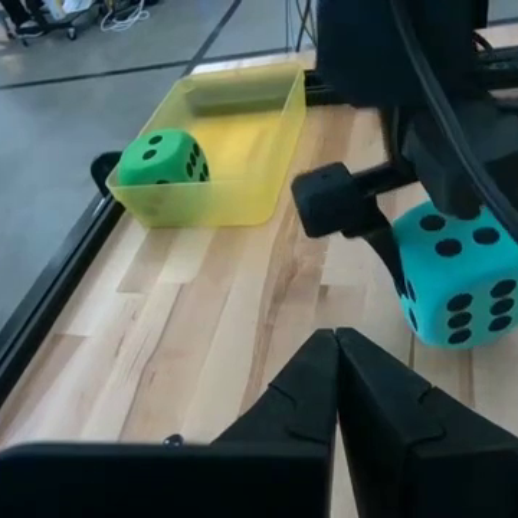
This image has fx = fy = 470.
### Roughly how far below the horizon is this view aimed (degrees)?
44°

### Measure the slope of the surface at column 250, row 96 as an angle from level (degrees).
83°

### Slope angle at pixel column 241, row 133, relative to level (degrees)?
1°

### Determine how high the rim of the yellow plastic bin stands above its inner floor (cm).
6.3cm

